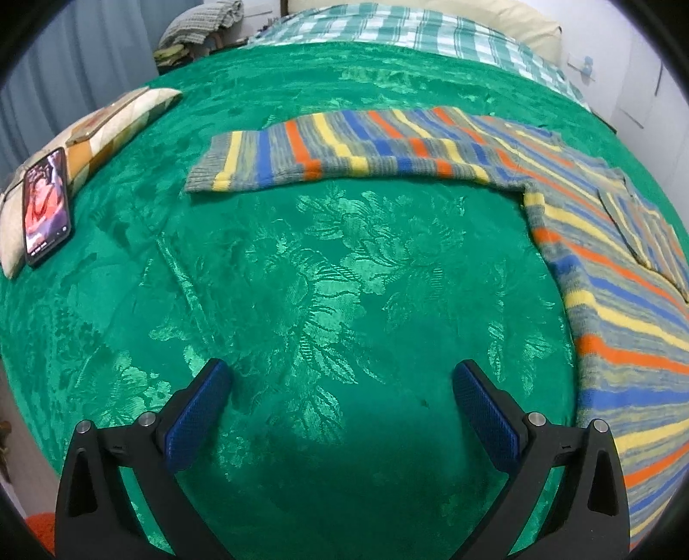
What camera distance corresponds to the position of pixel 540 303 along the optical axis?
0.116 m

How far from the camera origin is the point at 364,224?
14.1 cm

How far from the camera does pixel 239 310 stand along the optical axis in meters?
0.115

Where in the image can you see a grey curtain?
[86, 56]

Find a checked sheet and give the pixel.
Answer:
(409, 30)

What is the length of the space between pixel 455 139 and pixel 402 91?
0.487 ft

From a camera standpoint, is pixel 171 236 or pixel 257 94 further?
pixel 257 94

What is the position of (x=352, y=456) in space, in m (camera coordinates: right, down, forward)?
(0.004, 0.063, 0.084)

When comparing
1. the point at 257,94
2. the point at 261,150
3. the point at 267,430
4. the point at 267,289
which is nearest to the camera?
the point at 267,430

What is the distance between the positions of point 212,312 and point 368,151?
0.465 feet

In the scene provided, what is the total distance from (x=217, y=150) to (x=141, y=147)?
165mm

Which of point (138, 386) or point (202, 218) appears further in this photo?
point (202, 218)

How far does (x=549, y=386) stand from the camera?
93 millimetres

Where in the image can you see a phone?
(47,206)

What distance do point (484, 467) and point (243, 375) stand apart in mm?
108

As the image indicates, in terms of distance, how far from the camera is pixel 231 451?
8.4cm

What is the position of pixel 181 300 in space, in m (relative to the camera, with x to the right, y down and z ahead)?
(-0.081, 0.007, 0.117)

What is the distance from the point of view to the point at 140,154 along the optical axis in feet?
0.709

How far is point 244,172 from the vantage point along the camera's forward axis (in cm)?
16.0

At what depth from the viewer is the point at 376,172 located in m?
0.159

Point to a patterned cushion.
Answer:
[107, 125]

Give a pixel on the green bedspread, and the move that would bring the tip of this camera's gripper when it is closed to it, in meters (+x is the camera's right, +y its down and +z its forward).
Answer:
(310, 280), offset (-0.014, -0.038, -0.007)
